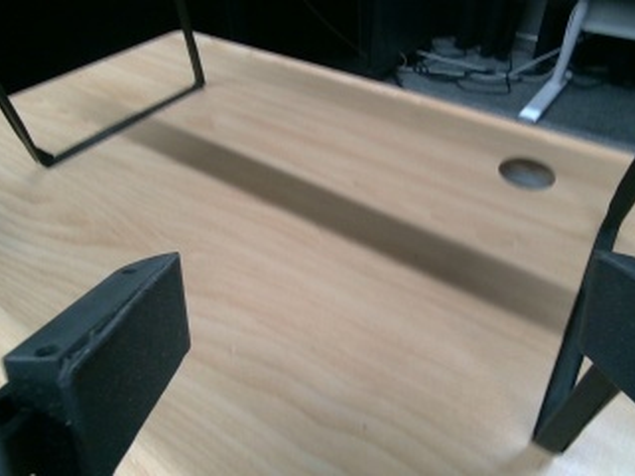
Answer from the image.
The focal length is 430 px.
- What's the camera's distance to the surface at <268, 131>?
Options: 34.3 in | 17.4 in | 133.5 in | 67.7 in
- 17.4 in
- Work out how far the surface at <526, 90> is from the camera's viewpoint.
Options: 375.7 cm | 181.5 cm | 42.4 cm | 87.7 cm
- 181.5 cm
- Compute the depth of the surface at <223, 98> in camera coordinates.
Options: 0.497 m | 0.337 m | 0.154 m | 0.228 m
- 0.497 m
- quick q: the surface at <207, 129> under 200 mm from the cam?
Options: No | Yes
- No
